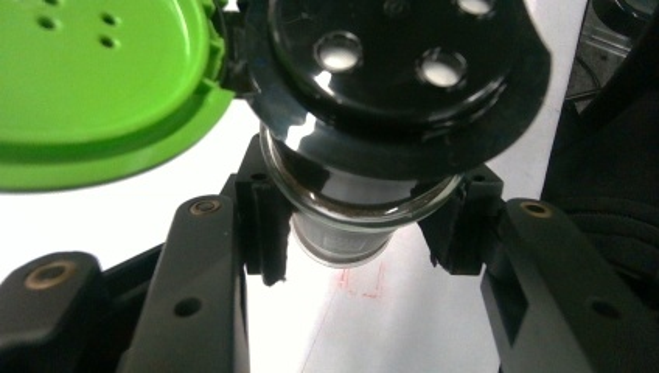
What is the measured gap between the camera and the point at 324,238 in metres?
0.105

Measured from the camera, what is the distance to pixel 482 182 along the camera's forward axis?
0.090 metres

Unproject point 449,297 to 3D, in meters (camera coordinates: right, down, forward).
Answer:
(0.076, 0.070, 0.212)

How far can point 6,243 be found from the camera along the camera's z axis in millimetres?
207

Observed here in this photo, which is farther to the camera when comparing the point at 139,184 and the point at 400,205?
the point at 139,184

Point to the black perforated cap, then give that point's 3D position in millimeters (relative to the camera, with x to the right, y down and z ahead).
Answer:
(397, 80), at (11, -17, 53)

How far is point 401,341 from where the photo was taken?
20.2 centimetres

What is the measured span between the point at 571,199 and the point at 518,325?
213 mm

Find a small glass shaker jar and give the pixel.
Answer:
[350,226]

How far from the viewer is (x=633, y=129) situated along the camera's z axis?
0.260 meters

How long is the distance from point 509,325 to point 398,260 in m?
0.149

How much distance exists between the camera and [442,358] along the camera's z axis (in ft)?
0.658

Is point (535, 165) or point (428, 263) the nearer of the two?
point (428, 263)

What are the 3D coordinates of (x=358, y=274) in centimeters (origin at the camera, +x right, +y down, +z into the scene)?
(1.8, 5.5, 21.3)

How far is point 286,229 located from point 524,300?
6.0cm

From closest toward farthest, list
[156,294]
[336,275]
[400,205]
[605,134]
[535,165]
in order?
1. [156,294]
2. [400,205]
3. [336,275]
4. [535,165]
5. [605,134]

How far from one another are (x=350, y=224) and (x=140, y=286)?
4.9 centimetres

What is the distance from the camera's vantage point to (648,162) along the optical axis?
0.239m

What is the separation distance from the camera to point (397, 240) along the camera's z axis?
0.221 m
